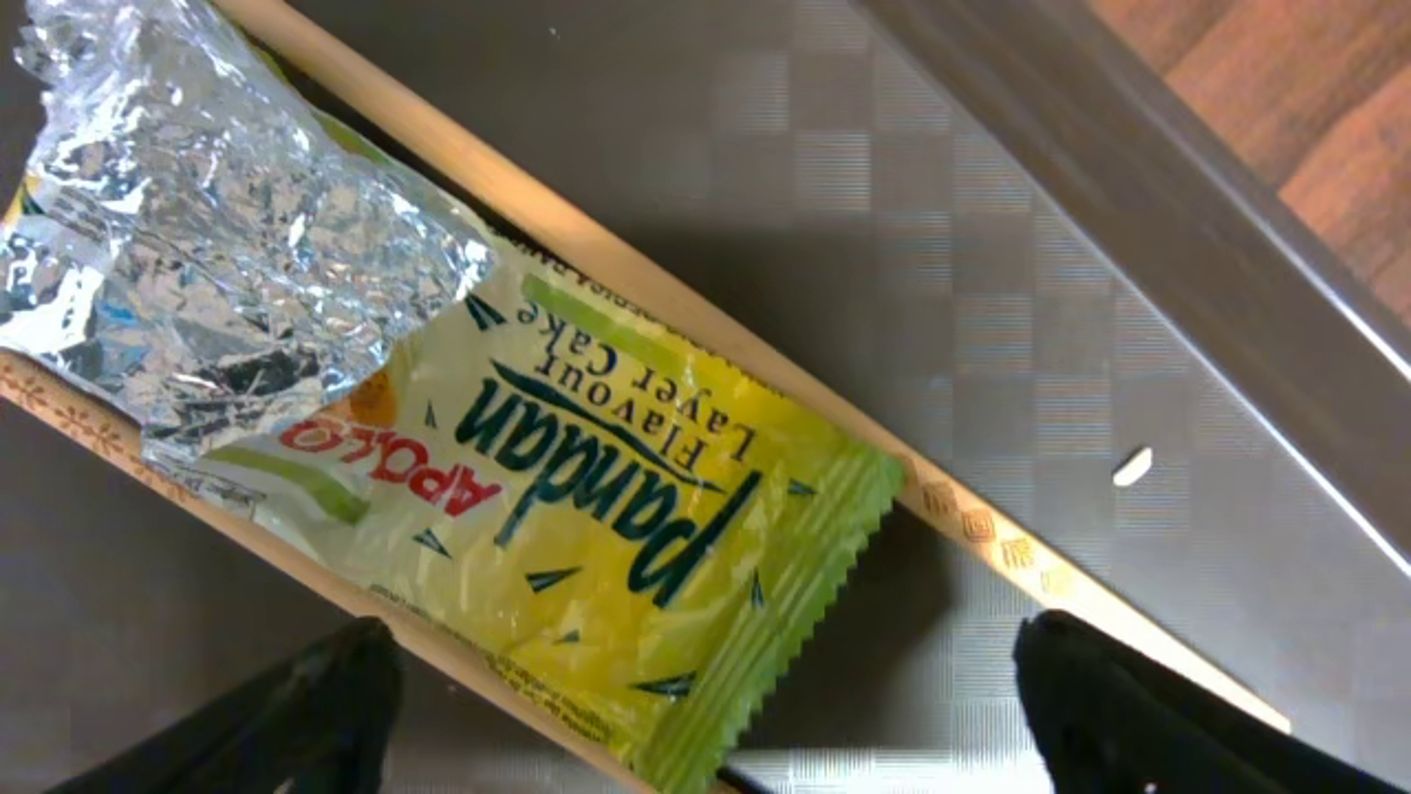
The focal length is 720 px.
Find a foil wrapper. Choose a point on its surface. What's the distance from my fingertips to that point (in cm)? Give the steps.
Where the fingertips would meet: at (703, 651), depth ~ 9.5 cm
Foil wrapper: at (228, 252), depth ~ 9.5 cm
Ahead = object depth - fingertip depth = 9.5 - 9.5 = 0.0 cm
Right of the fingertips ~ -6.3 cm
Down from the fingertips ~ -5.3 cm
Straight-line distance = sqrt(ahead**2 + right**2 + down**2) = sqrt(0.0**2 + (-6.3)**2 + (-5.3)**2) = 8.2 cm
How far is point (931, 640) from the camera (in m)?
0.112
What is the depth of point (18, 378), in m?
0.106
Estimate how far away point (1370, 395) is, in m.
0.113
